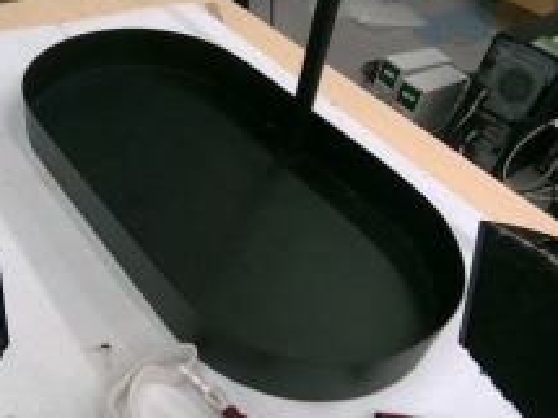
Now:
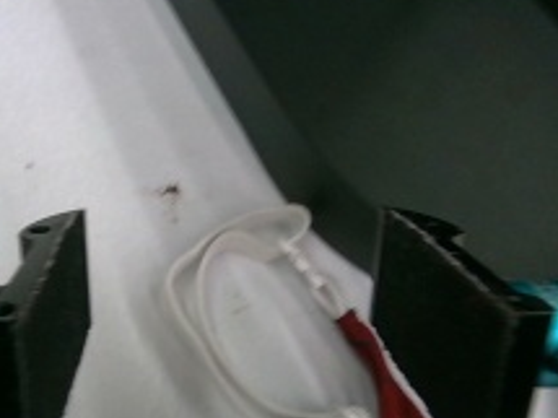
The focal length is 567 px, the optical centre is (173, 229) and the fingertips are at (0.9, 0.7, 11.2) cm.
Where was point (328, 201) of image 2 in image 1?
[208, 340]
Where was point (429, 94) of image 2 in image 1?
[267, 266]
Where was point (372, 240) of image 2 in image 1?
[237, 357]
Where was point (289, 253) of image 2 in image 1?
[186, 374]
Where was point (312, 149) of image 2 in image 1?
[189, 304]
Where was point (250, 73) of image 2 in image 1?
[147, 264]
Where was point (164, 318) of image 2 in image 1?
out of view
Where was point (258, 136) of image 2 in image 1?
[157, 303]
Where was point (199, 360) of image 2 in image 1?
out of view
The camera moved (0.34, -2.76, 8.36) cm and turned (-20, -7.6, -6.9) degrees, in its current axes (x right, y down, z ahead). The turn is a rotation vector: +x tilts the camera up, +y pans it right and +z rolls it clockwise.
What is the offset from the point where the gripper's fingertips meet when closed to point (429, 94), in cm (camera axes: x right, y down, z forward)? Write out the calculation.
Same point in image 1: (267, 266)
Lens distortion: small
With the camera's turn undone = (267, 266) rotated by (20, 7.6, 6.9) degrees = (359, 79)
Parallax in x = 359 - 429 = -70 px
Pixels from centre = 359 - 173 = 186 px
Depth = (focal length * move right - pixels from centre * move ahead) / parallax = (567 * 0.34 - 186 * 8.36) / (-70) = (192.78 - 1554.96) / (-70) = -1362.18 / (-70) = 19.5 cm
Right of the camera = (x - centre x) * depth / focal length = (429 - 173) * 19.5 / 567 = 8.8 cm
Down from the camera = (y - centre y) * depth / focal length = (94 - 229) * 19.5 / 567 = -4.6 cm
Offset = (right, down, depth) - fingertips = (8.8, -4.6, 19.5) - (0.9, 0.7, 11.2) = (7.9, -5.3, 8.3) cm
Between the fingers? no
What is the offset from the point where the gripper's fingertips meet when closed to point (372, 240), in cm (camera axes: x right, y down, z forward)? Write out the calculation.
Same point in image 1: (237, 357)
Lens distortion: small
With the camera's turn undone = (237, 357) rotated by (20, 7.6, 6.9) degrees = (309, 169)
Parallax in y = 169 - 240 = -71 px
Pixels from centre = 169 - 229 = -60 px
Depth = (focal length * move down - pixels from centre * move ahead) / parallax = (567 * (-2.76) - (-60) * 8.36) / (-71) = (-1564.92 - (-501.6)) / (-71) = -1063.32 / (-71) = 15.0 cm
Right of the camera = (x - centre x) * depth / focal length = (372 - 173) * 15.0 / 567 = 5.3 cm
Down from the camera = (y - centre y) * depth / focal length = (240 - 229) * 15.0 / 567 = 0.3 cm
Offset = (right, down, depth) - fingertips = (5.3, 0.3, 15.0) - (0.9, 0.7, 11.2) = (4.4, -0.4, 3.8) cm
Between the fingers? no
